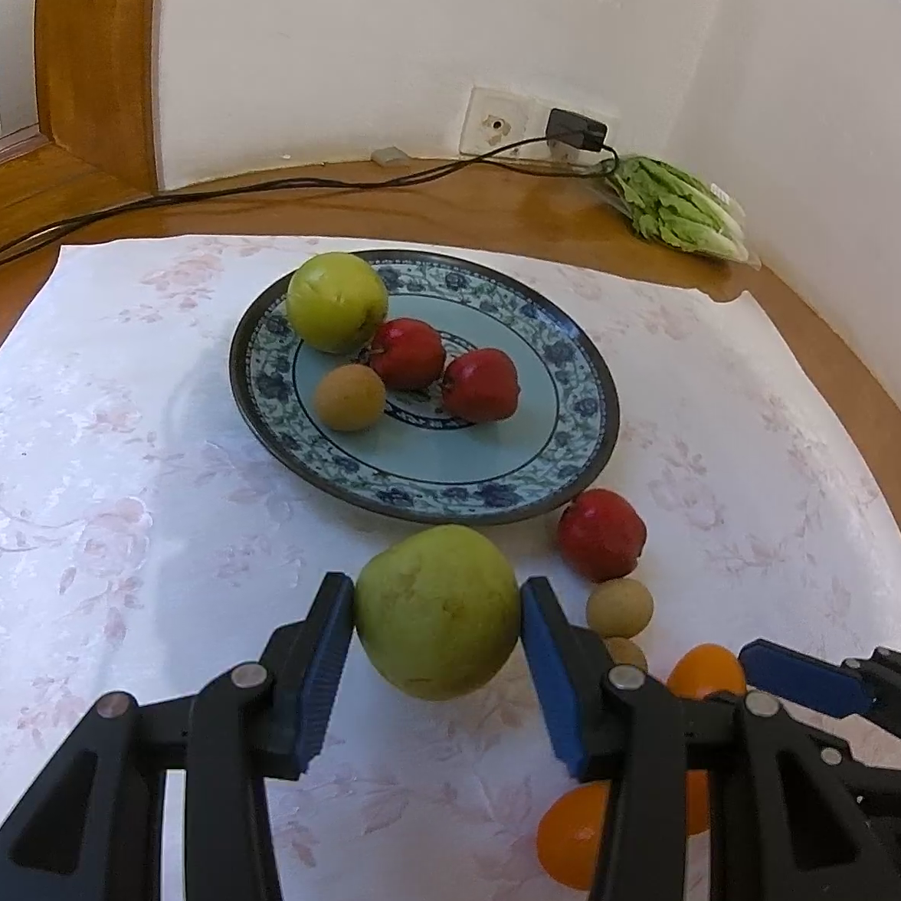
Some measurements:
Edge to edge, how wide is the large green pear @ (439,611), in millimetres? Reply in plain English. A gripper closing on the large green pear @ (439,611) needs an opening of about 41 millimetres.
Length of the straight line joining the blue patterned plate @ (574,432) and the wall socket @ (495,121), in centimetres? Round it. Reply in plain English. The straight-line distance between the blue patterned plate @ (574,432) and the wall socket @ (495,121) is 45 centimetres.
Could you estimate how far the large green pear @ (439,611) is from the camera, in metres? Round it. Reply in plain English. The camera sees the large green pear @ (439,611) at a depth of 0.10 metres.
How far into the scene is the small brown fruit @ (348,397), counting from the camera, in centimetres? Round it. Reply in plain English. The small brown fruit @ (348,397) has a depth from the camera of 17 centimetres.
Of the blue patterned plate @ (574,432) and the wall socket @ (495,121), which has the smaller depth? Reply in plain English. In the depth comparison of the blue patterned plate @ (574,432) and the wall socket @ (495,121), the closer one is the blue patterned plate.
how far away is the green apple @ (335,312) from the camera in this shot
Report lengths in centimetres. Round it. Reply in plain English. In this image, the depth of the green apple @ (335,312) is roughly 18 centimetres.
